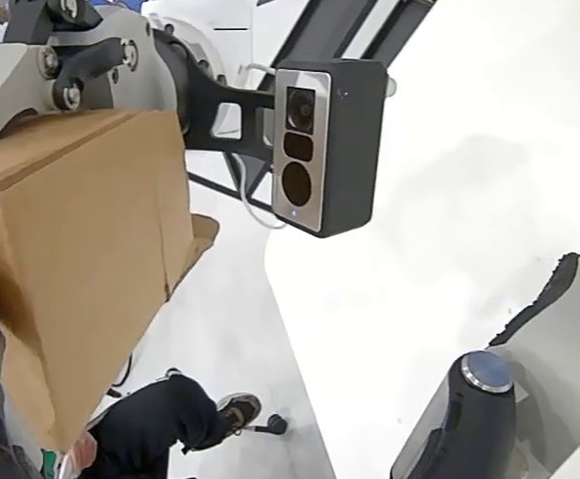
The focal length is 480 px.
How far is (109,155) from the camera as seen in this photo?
13.9 cm

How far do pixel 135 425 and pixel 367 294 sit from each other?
0.912m

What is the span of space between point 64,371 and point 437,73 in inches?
18.65

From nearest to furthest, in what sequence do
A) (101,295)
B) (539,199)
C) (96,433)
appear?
(101,295)
(539,199)
(96,433)

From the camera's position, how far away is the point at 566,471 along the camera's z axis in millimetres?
302

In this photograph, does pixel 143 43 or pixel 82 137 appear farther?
pixel 143 43

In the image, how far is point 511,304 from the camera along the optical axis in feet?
1.200

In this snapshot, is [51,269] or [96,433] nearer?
[51,269]

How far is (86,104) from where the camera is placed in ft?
0.536

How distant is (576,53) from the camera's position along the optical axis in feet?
1.227

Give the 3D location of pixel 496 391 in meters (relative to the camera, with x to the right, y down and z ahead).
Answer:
(0.032, 0.024, 0.077)

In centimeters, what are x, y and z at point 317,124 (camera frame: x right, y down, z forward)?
(0.8, -4.1, 17.2)

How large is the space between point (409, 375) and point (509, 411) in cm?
36.6

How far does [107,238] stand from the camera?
0.143 m

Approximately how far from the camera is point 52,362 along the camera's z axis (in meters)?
0.123

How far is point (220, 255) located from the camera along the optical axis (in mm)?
2529

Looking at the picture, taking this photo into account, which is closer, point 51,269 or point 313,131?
point 51,269

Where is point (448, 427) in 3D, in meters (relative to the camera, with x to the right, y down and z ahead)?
(0.023, 0.029, 0.075)

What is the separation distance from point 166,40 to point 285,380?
159.4 cm

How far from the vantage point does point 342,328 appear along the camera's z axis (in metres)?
0.514

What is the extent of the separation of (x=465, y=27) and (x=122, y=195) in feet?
1.476

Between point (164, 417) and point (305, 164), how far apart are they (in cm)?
113.1

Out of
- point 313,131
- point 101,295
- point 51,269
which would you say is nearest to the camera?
point 51,269
